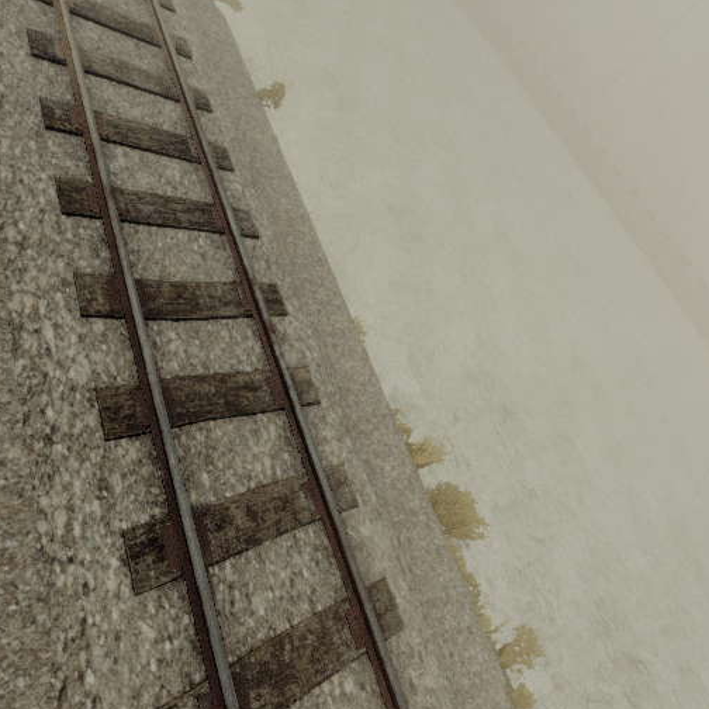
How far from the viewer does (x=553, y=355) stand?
13.4 metres

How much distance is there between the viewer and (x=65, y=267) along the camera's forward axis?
5.16 metres

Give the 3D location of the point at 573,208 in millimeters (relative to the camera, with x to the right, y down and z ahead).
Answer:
(12018, -7981, 23617)

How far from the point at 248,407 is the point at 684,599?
37.8 ft

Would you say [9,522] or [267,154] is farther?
[267,154]

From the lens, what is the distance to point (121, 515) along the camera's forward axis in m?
4.28

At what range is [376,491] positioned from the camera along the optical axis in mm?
6017

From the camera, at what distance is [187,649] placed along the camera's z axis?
4040mm

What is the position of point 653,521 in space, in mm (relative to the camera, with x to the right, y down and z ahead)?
(7904, 4394, 11395)

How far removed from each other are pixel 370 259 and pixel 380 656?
8.11 meters

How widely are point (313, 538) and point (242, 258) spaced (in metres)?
3.77

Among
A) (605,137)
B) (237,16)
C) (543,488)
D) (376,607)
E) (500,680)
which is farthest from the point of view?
(605,137)

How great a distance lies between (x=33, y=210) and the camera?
5.32m

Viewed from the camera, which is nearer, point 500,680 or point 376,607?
point 376,607

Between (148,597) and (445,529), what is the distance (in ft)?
14.6

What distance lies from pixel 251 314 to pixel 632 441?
12516 millimetres

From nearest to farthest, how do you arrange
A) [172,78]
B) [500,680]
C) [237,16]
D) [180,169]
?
[500,680] → [180,169] → [172,78] → [237,16]

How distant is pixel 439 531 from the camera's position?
251 inches

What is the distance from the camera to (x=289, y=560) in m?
4.88

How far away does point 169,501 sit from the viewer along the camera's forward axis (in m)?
4.48

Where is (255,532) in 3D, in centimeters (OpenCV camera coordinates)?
(-100, 183, 478)

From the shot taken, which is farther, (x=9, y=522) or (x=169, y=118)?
(x=169, y=118)
